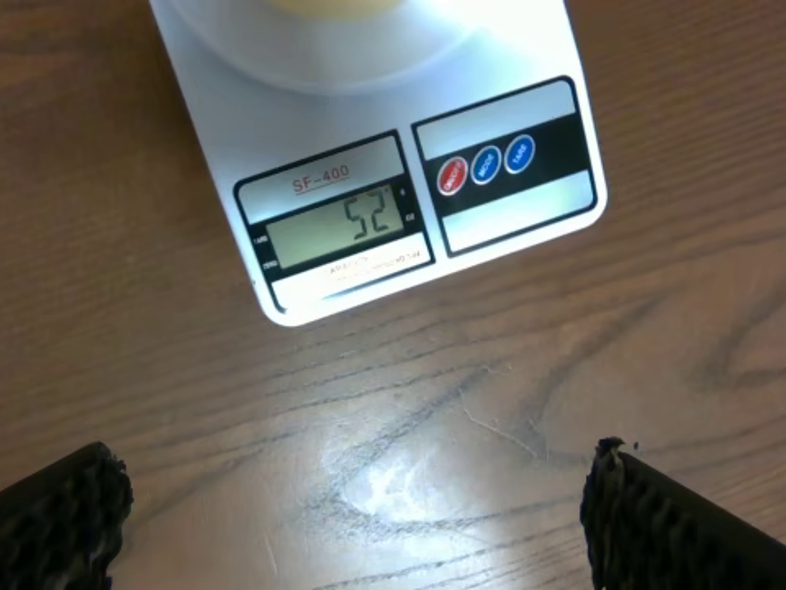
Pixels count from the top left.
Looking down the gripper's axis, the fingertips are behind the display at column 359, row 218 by 0.132 m.
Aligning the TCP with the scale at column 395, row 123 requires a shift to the right.
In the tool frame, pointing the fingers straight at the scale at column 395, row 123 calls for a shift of 0.014 m right and 0.042 m up.
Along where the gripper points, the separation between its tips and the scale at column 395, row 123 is 0.142 m.
